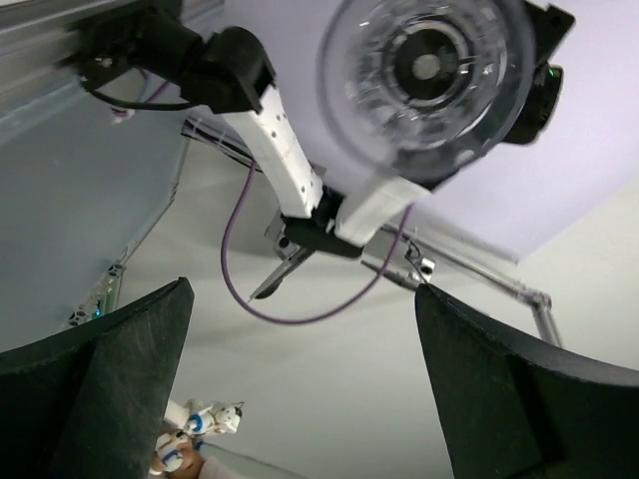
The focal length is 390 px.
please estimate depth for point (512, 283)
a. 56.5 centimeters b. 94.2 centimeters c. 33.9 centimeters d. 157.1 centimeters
b. 94.2 centimeters
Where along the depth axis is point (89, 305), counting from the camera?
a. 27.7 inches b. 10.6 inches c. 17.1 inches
a. 27.7 inches
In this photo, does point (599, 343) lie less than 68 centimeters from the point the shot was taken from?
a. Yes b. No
b. No
